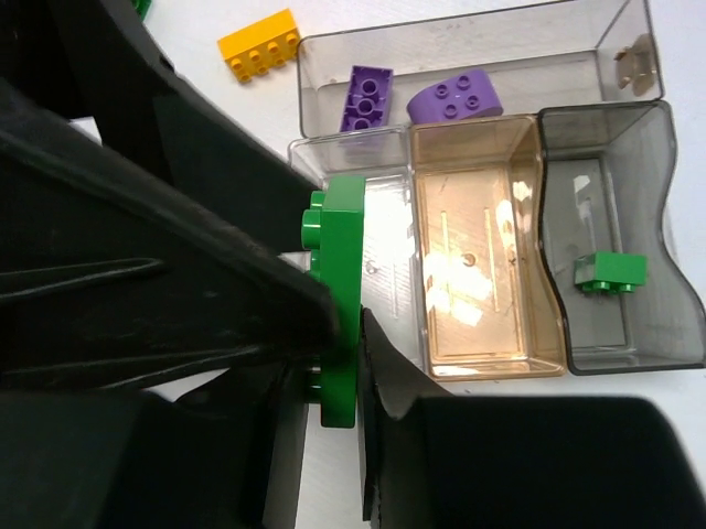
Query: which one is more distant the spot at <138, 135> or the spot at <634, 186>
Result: the spot at <634, 186>
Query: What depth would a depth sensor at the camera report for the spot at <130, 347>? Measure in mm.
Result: approx. 88 mm
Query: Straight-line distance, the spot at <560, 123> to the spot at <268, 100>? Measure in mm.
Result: approx. 228 mm
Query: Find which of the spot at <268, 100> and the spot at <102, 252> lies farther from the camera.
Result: the spot at <268, 100>
